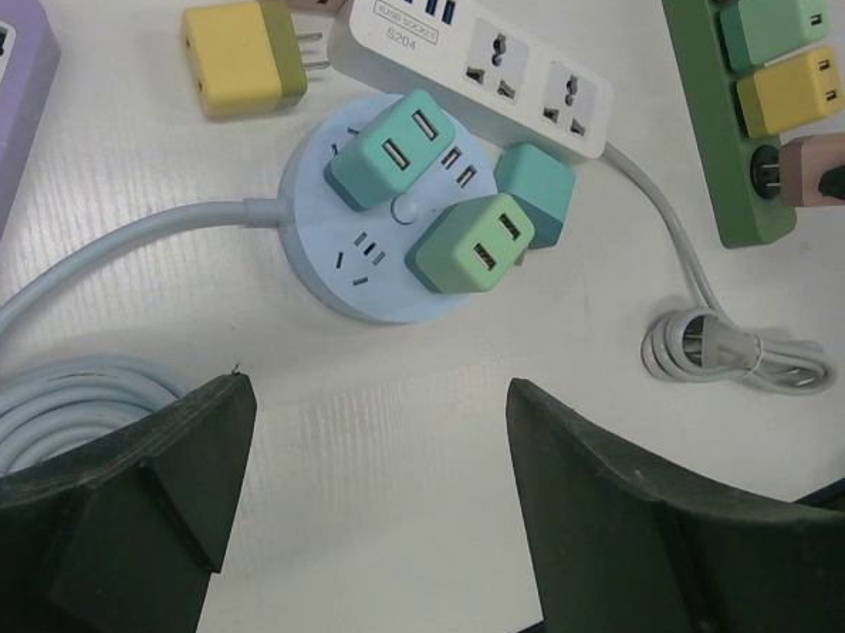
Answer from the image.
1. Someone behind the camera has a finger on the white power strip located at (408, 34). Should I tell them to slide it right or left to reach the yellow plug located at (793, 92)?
right
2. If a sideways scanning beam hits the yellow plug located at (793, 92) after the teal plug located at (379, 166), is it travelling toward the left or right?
right
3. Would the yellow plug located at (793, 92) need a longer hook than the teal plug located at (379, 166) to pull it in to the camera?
yes
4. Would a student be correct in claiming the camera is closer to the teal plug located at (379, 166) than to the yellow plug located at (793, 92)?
yes
